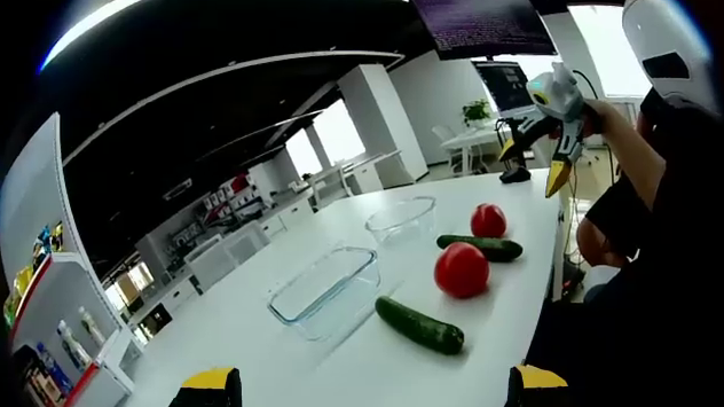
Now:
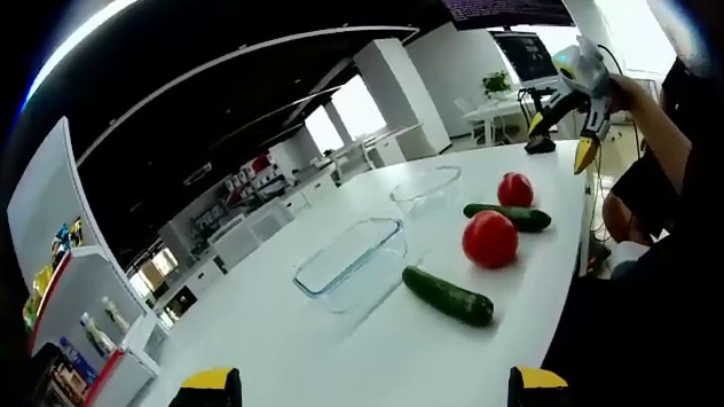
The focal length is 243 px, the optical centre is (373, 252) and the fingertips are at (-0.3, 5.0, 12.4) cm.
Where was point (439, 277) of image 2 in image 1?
[411, 307]
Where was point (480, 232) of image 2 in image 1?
[451, 263]
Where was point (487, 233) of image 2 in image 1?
[458, 264]
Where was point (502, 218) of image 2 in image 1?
[473, 250]
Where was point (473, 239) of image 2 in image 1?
[445, 270]
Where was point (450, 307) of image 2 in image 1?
[422, 337]
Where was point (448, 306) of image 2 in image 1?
[420, 336]
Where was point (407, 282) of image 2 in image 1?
[379, 312]
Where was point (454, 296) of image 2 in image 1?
[425, 326]
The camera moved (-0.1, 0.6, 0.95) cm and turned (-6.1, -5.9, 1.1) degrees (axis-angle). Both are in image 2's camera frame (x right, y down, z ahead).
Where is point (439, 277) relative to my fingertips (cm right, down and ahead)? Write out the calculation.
Match in image 1: (411, 307)
Lens distortion: small
With the camera's turn undone = (411, 307) rotated by (6.1, 5.9, -1.1) degrees = (437, 280)
Shift in y = 280 - 277 = 3 px, too small to triangulate
Depth ≈ 32.9 cm
Right of the camera ≈ 9.2 cm
Down from the camera ≈ 3.4 cm
Offset = (right, down, depth) - fingertips = (9.2, 3.4, 32.9) - (-0.3, 5.0, 12.4) = (9.5, -1.6, 20.5) cm
Between the fingers? no
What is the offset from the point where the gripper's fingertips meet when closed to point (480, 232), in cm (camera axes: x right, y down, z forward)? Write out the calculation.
Match in image 1: (451, 263)
Lens distortion: small
With the camera's turn undone = (451, 263) rotated by (6.1, 5.9, -1.1) degrees = (480, 235)
Shift in y = 235 - 232 = 3 px, too small to triangulate
Depth ≈ 26.9 cm
Right of the camera ≈ 12.7 cm
Down from the camera ≈ -2.5 cm
Offset = (right, down, depth) - fingertips = (12.7, -2.5, 26.9) - (-0.3, 5.0, 12.4) = (13.0, -7.5, 14.5) cm
Between the fingers? no
